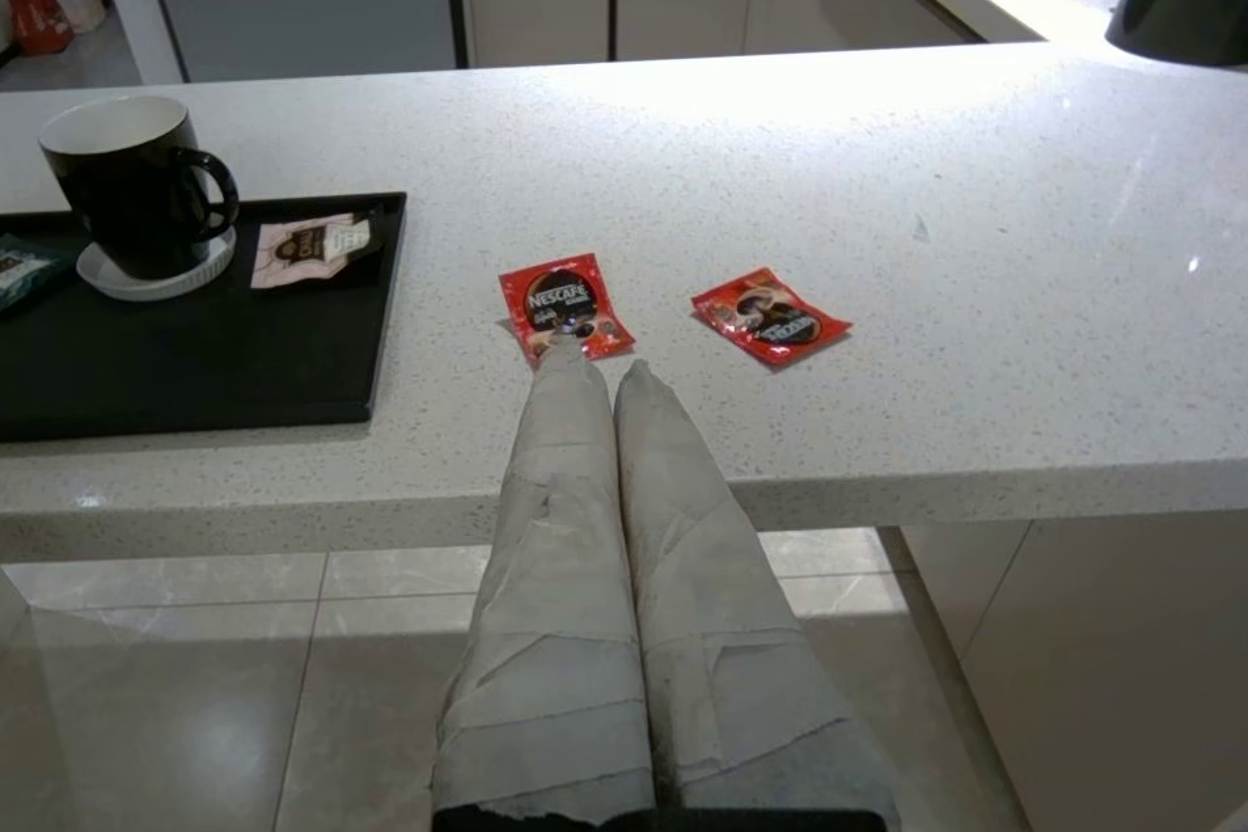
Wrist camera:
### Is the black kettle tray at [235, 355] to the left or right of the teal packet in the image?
right

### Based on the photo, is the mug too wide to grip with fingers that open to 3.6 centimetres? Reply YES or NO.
YES

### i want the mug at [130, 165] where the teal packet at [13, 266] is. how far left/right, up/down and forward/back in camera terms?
left 11.9 centimetres, down 4.3 centimetres and forward 7.6 centimetres

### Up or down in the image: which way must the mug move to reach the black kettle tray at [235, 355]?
down

